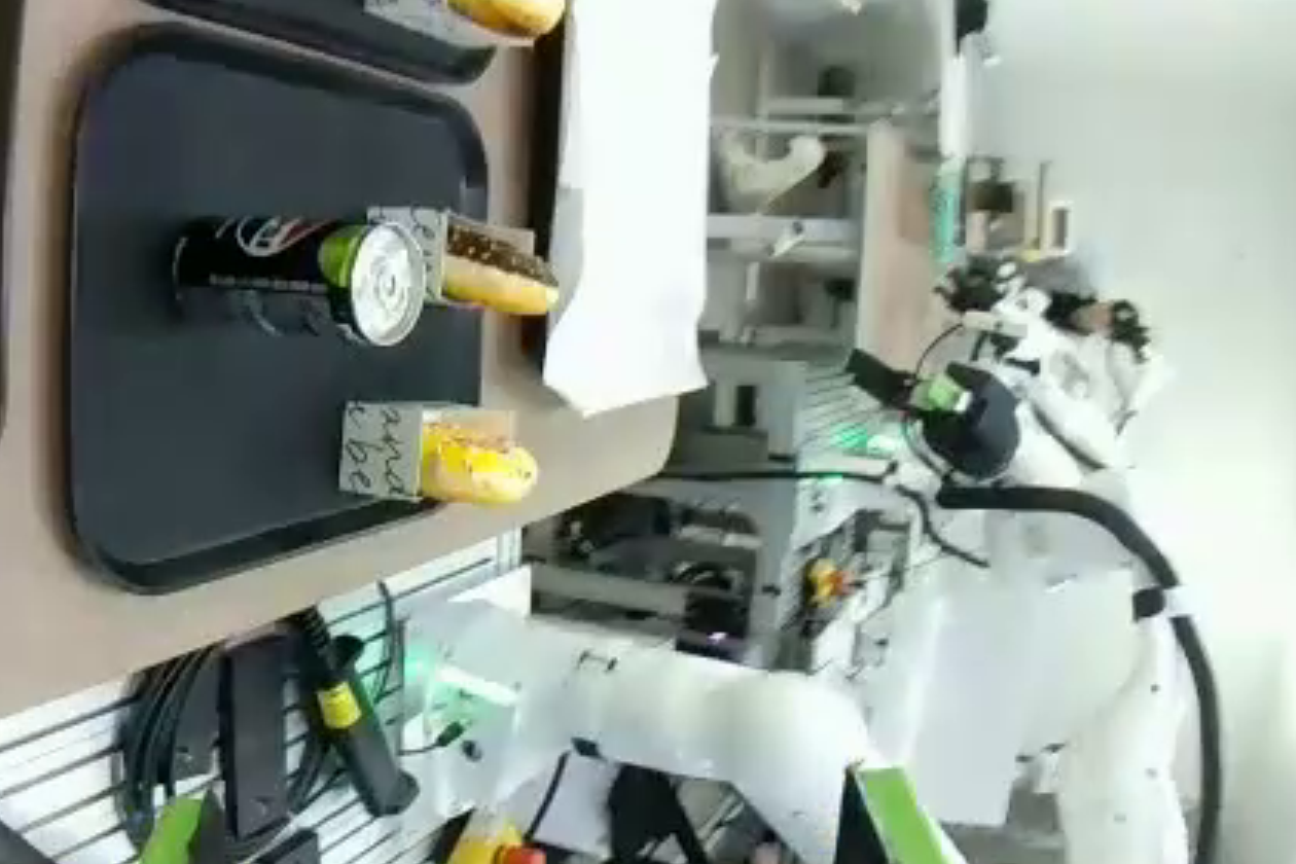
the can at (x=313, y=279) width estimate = 0.047 m
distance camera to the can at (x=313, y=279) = 0.445 m
